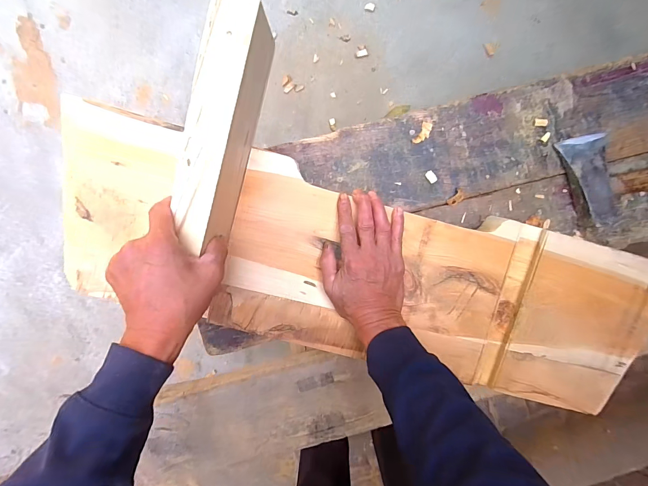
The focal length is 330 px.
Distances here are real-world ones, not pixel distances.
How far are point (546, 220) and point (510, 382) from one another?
258 mm

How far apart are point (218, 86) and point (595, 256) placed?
21.70 inches

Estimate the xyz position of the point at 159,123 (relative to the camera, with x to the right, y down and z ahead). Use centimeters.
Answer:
(-21.7, -15.9, 44.0)

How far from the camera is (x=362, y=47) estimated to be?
97.4 centimetres

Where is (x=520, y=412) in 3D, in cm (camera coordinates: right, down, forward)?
(71.1, 61.0, 118.1)

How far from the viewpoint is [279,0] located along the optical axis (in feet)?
3.163

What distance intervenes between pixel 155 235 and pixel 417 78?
3.182ft

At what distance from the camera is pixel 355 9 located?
971 millimetres

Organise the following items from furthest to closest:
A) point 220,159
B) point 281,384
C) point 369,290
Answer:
point 281,384 → point 369,290 → point 220,159

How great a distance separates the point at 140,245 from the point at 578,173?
0.593 meters

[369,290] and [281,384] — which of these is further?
[281,384]

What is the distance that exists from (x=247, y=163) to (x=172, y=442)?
0.514m

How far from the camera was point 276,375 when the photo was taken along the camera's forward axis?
1.945 ft

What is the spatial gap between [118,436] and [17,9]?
1325mm

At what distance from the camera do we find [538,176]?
496mm

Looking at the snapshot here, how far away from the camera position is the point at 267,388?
0.595 meters

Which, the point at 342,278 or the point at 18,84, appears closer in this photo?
the point at 342,278

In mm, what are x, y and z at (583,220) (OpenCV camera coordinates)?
(406, -36, 491)

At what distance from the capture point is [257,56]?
356 millimetres

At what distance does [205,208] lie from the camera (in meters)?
0.346

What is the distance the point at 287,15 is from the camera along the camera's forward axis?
968mm

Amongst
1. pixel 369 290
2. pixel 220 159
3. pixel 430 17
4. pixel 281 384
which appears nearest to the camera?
pixel 220 159

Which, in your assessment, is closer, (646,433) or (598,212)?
(598,212)
